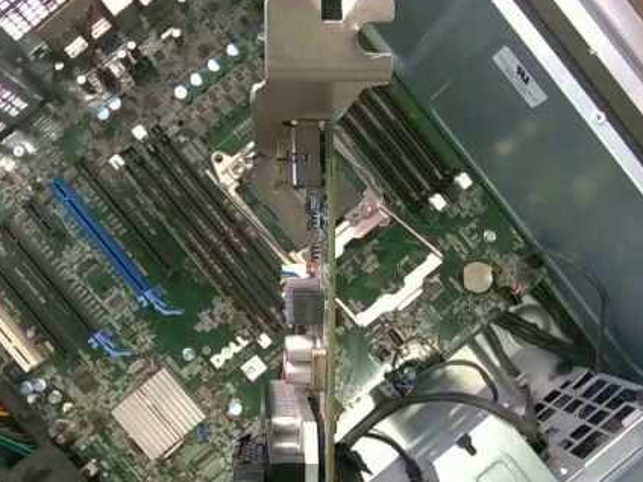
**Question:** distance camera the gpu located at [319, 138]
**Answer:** 144 mm

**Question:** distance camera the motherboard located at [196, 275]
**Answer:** 369 mm

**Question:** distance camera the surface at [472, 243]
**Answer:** 391 mm

